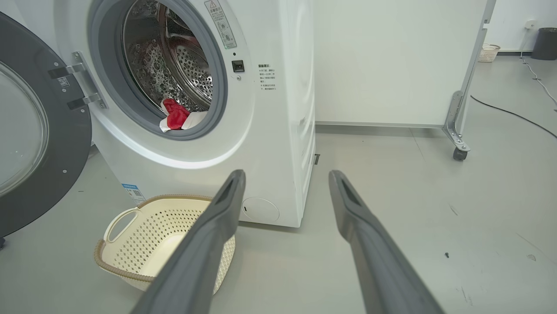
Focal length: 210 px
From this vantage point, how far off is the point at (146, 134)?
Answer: I'd say 56.0 cm.
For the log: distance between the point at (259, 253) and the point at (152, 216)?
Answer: They're about 32.0 cm apart.
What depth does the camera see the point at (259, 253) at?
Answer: Close to 59.6 cm.
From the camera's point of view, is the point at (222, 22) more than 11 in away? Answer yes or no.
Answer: yes
